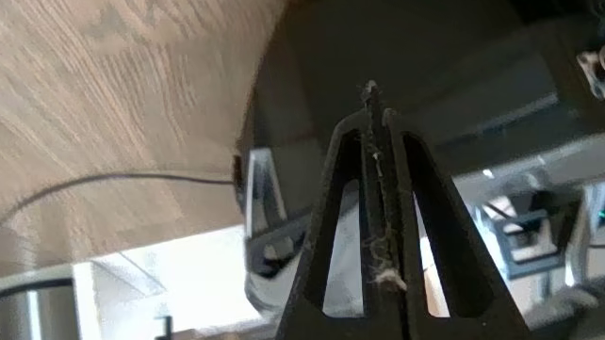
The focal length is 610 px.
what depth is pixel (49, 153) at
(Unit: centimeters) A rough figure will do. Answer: 75 cm.
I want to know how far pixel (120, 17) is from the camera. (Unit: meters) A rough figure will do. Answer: 0.54 m.
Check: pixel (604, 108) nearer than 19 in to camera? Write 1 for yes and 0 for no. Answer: 1
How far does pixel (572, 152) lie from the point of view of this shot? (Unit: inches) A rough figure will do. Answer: 12 in.
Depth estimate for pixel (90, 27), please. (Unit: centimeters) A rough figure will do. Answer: 55 cm.
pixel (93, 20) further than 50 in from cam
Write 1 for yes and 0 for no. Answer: 0
